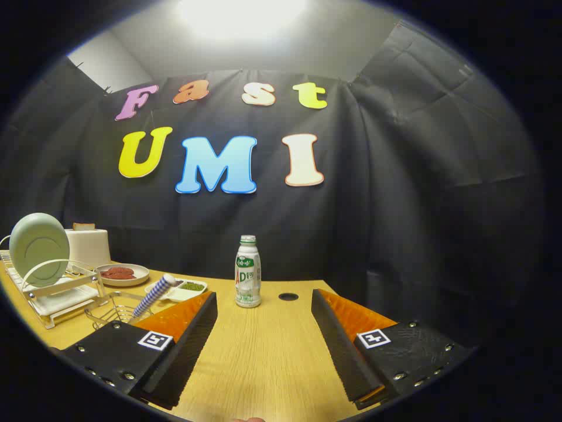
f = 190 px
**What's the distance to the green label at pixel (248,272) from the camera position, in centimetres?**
38.1

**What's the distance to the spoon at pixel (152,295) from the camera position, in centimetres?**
13.0

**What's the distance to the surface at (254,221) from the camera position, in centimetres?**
73.4

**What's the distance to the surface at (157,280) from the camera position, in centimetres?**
46.9

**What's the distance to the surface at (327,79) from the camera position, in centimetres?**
91.4

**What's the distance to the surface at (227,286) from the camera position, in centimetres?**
49.3

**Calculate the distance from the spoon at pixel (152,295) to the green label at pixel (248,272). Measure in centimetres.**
26.2

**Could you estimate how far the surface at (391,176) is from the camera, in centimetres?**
63.2

